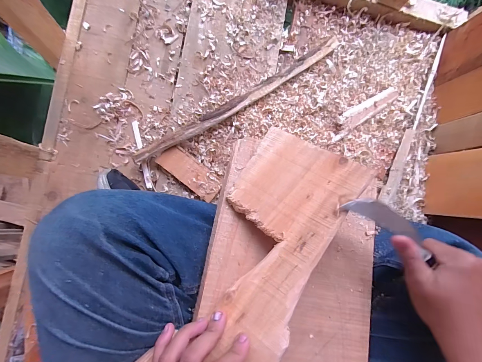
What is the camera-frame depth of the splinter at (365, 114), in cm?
50.6
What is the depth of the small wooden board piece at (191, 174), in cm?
45.0
